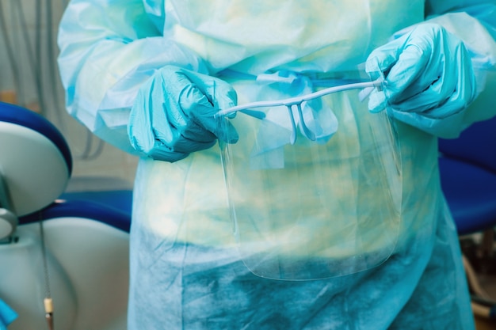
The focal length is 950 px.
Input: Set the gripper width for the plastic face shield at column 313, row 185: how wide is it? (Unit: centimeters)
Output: Around 17.4 cm across.
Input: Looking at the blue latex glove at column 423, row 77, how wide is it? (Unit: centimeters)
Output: Probably around 9.8 cm.
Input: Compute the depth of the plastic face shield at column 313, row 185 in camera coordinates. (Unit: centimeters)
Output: Around 93.5 cm.
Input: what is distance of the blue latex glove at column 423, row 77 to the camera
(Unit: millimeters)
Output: It's 925 mm away.
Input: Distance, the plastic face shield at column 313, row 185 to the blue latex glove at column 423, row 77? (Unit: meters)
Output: Somewhere around 0.151 m.
